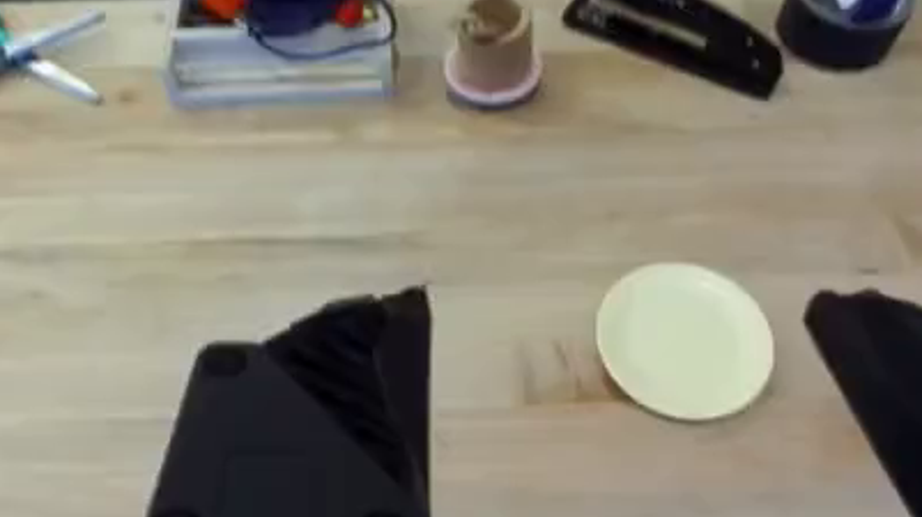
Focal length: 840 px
The width of the cream plate at pixel [688, 343] is twelve centimetres.
